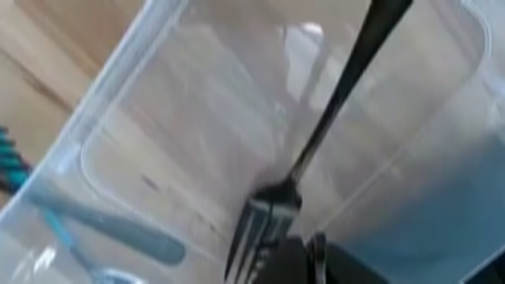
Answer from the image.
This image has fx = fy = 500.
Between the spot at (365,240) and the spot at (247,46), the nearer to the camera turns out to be the spot at (247,46).
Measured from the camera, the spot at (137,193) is 9.8 in away.
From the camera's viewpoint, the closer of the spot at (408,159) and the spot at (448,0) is the spot at (448,0).
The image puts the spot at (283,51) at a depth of 8.5 in.
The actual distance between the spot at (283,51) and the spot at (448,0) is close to 2.8 in.
